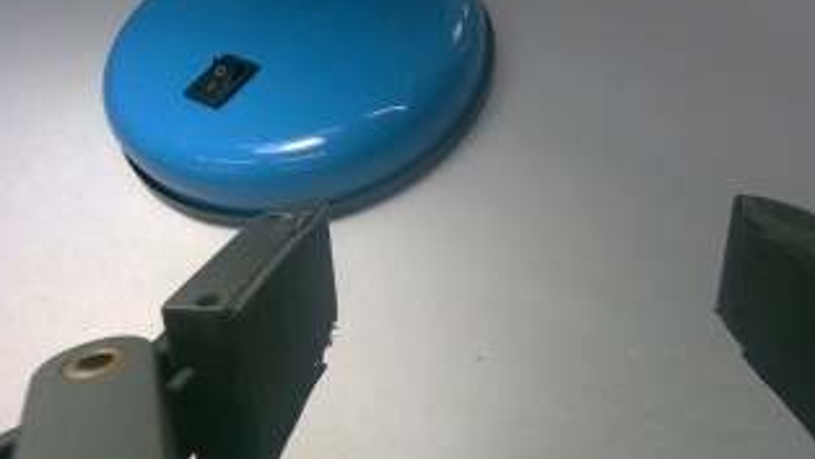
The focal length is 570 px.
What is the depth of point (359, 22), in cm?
19.4
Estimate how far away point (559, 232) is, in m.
0.171
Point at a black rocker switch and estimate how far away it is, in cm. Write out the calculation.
Pixel: (219, 81)
Opposite edges: (200, 102), (242, 59)
Span in pixels = √((242 − 200)² + (102 − 59)²) = 60 px
Physical span ≈ 2.0 cm
Distance from the camera = focal length × physical span ÷ span in pixels = 570 × 2.0 ÷ 60 = 19.0 cm
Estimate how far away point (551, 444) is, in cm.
13.8
